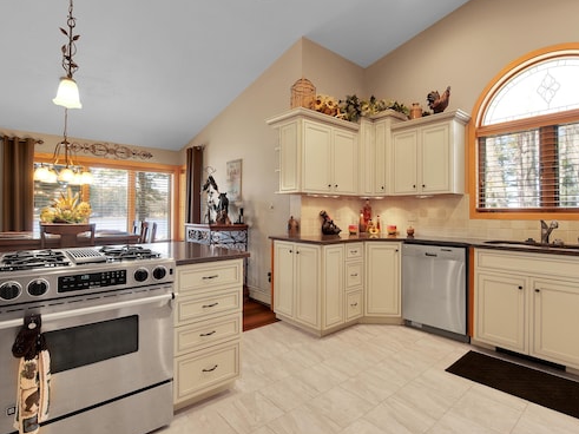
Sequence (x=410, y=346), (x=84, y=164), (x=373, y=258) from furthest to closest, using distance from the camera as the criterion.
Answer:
1. (x=84, y=164)
2. (x=373, y=258)
3. (x=410, y=346)

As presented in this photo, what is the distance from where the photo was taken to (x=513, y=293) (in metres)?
2.66

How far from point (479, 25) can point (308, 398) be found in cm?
411

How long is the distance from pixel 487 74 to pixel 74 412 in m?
4.46

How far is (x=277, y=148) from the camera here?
165 inches

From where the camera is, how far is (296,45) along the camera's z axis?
3.98m

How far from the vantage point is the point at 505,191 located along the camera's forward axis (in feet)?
11.0

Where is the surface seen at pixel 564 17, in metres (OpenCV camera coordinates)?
(2.56, -1.86, 3.06)

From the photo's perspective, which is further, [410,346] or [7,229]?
[7,229]

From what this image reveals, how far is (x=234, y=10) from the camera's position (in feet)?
11.2

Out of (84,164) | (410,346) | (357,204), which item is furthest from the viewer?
(84,164)

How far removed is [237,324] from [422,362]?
1.60m

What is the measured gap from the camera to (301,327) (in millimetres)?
3311

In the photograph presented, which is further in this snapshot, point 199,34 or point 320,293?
point 199,34

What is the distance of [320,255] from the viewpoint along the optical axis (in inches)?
121

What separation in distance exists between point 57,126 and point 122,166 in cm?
119

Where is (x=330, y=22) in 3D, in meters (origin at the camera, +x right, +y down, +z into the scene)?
(0.47, -2.23, 3.73)

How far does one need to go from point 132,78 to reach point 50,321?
3.81 metres

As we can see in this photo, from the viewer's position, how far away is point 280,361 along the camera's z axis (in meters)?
2.59

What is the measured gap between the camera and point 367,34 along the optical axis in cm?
400

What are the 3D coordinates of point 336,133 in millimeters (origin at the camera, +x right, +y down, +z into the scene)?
(545, -960, 3715)

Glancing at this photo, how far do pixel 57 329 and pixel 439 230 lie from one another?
367 centimetres

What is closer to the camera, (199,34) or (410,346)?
(410,346)
